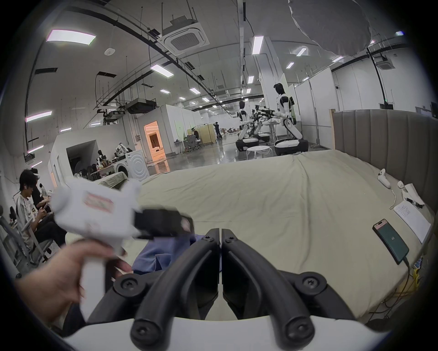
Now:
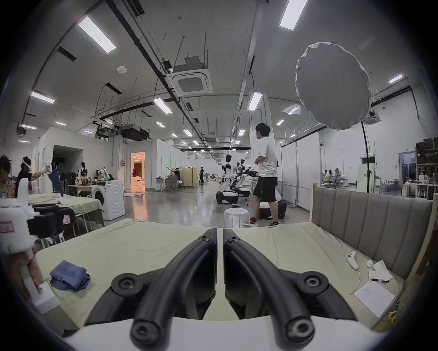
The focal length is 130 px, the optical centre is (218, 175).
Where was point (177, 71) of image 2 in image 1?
[167, 33]
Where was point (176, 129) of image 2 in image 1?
[183, 91]
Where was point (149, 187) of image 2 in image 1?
[170, 153]
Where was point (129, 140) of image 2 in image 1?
[138, 115]
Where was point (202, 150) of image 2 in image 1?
[214, 106]
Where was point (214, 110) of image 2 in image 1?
[217, 63]
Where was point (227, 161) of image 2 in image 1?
[241, 108]
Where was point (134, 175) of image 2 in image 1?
[152, 146]
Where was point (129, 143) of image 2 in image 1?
[139, 117]
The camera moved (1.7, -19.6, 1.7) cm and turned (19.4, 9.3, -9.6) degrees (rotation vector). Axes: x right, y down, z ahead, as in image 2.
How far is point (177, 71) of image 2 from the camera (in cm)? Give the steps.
Match in image 1: (167, 33)
Lens distortion: too large to triangulate
Depth by eye ≈ 233.4 cm
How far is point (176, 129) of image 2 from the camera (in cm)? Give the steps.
Match in image 1: (183, 91)
Lens distortion: too large to triangulate
Depth by eye ≈ 869.1 cm
